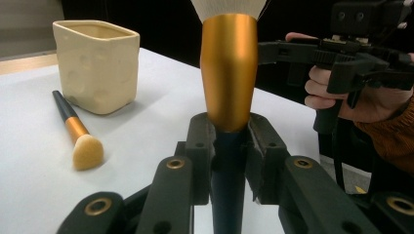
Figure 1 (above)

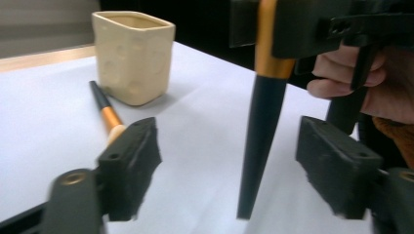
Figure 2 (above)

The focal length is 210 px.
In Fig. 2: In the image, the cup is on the left.
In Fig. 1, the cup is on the left.
